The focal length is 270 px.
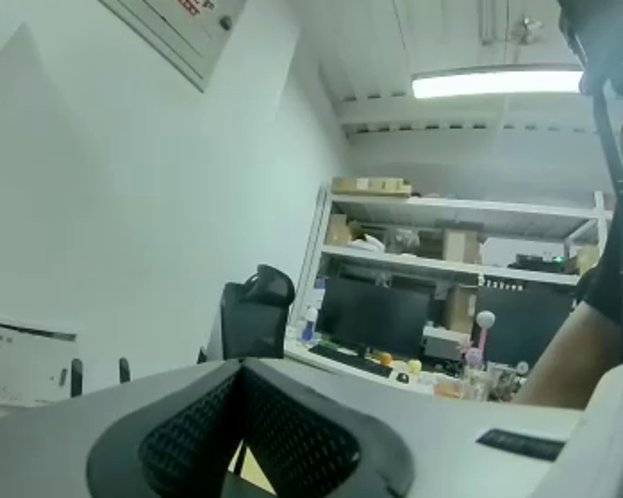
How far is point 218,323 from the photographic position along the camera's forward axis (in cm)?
97.5

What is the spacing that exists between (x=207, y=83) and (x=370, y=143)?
235.9cm

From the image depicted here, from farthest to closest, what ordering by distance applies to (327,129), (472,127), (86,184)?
(472,127), (327,129), (86,184)

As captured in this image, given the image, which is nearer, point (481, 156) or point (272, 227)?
point (272, 227)

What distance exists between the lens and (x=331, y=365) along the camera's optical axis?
1293 mm

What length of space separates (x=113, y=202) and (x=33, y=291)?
0.917ft

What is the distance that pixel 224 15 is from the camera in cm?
71.6

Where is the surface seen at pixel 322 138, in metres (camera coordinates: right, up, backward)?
(0.112, 0.905, -2.139)

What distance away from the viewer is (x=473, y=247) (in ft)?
6.497

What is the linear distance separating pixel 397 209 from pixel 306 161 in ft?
2.602

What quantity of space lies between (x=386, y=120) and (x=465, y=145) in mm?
832

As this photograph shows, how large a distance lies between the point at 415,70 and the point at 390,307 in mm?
1825

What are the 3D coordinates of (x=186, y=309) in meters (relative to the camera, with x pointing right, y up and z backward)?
(-0.394, -0.205, -0.801)

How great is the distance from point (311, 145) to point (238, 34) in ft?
3.911

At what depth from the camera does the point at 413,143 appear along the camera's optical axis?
2642 mm

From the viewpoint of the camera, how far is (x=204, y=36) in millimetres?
667

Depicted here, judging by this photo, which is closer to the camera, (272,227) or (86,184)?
(86,184)

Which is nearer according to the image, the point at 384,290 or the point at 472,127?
the point at 384,290

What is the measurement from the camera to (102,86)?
43.4 cm

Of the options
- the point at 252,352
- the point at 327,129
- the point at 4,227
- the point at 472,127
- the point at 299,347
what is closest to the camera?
the point at 4,227

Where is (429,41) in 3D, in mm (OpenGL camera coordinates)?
(931, 1444, -1634)

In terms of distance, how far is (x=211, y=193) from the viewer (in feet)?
2.710

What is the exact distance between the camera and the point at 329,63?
197.9 cm
